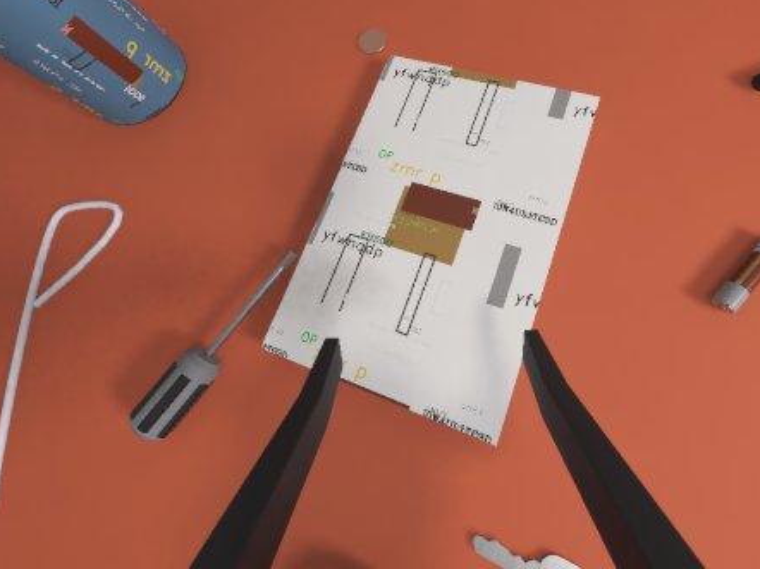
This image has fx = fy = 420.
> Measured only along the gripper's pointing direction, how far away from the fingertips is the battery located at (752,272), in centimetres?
4.7 centimetres
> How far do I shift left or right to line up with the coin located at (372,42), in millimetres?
left by 35 millimetres
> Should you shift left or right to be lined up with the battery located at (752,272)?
right
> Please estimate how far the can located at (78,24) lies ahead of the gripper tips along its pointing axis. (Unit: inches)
5.3 inches
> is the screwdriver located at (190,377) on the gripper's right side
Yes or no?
no
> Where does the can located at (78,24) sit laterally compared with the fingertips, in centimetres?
left by 18.6 centimetres
